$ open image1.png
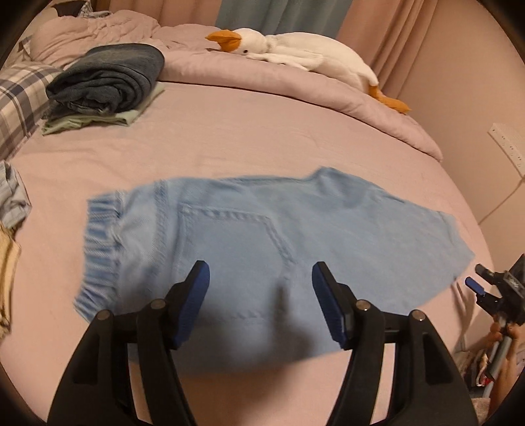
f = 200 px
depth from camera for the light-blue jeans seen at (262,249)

16.7cm

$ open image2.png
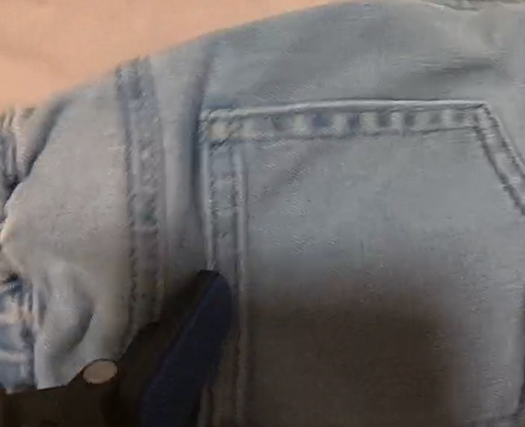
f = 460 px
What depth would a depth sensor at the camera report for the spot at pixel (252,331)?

11.1cm

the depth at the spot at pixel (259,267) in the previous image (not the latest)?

15.9cm

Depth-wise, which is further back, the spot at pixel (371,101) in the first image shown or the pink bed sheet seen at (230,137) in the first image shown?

the spot at pixel (371,101) in the first image shown

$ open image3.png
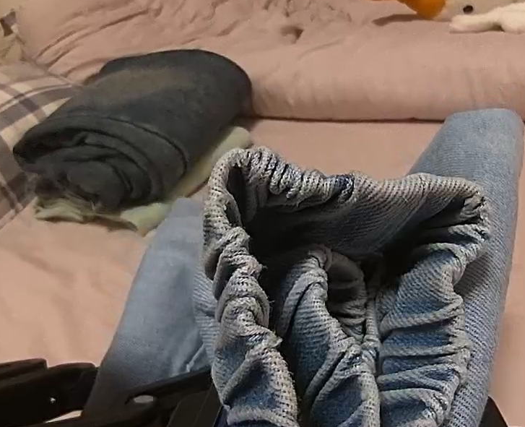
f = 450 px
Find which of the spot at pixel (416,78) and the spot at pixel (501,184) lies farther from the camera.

the spot at pixel (416,78)

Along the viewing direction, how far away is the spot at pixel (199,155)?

42.8cm

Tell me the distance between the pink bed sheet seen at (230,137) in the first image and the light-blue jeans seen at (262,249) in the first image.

18.9cm

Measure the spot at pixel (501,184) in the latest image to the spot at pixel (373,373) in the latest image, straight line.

6.1cm

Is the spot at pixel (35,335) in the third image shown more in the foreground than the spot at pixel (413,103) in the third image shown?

yes

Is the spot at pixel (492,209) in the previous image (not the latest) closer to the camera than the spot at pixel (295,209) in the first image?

yes

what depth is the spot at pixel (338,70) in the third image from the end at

55.2cm

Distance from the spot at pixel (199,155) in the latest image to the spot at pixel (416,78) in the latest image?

22.7cm

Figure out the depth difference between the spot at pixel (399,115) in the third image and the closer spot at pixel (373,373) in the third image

34.8cm

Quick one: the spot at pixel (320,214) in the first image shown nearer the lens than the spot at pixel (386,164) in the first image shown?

yes

